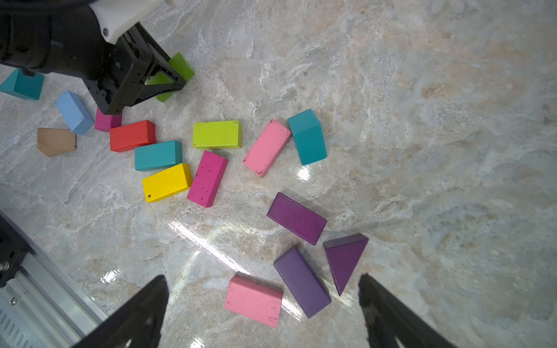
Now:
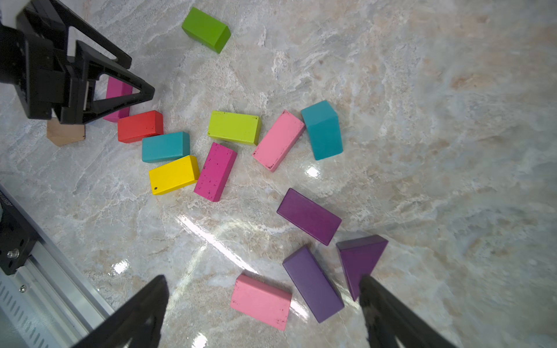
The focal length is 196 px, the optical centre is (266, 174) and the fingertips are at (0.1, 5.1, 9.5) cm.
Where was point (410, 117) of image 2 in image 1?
[387, 124]
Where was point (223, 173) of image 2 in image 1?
[215, 179]
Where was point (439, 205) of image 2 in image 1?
[414, 204]
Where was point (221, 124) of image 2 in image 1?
[205, 131]
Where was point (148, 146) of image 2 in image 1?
[141, 155]
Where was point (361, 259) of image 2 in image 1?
[345, 256]
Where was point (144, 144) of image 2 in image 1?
[136, 153]
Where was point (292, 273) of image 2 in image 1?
[282, 273]
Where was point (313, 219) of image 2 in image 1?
[301, 220]
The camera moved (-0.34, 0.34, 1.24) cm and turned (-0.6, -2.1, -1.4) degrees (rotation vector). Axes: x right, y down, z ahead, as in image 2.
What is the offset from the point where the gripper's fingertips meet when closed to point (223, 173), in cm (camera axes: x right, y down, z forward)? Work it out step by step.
In image 1: (215, 179)
Lens distortion: small
With the camera's turn undone = (215, 179) rotated by (0.6, 2.1, 1.4) degrees = (223, 176)
Shift in y = 176 − 173 = 3 px, too small to triangulate
Depth by eye ≈ 22.5 cm
Right of the camera = (x − centre x) × depth ÷ focal length = (223 − 266) × 22.5 ÷ 196 = -4.9 cm
Down from the camera = (y − centre y) × depth ÷ focal length = (173 − 174) × 22.5 ÷ 196 = -0.1 cm
From the fingertips = (right, down, depth) − fingertips = (-4.9, -0.1, 22.5) − (0.1, 5.1, 9.5) = (-5.0, -5.2, 13.0) cm
Between the fingers? no
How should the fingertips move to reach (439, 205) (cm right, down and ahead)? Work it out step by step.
In image 1: (414, 204)
Lens distortion: small
With the camera's turn undone = (414, 204) rotated by (0.6, 2.1, 1.4) degrees = (425, 207)
Shift in x = 425 − 439 = -14 px
Pixels from centre = 425 − 266 = 159 px
Depth = (focal length × move right − pixels from centre × move ahead) ÷ shift = (196 × (-0.34) − 159 × 1.24) ÷ (-14) = (-66.64 − 197.16) ÷ (-14) = -263.8 ÷ (-14) = 18.8 cm
Right of the camera ≈ 16.8 cm
Down from the camera ≈ 2.8 cm
From the fingertips = (right, down, depth) − fingertips = (16.8, 2.8, 18.8) − (0.1, 5.1, 9.5) = (16.7, -2.3, 9.3) cm
Between the fingers? no
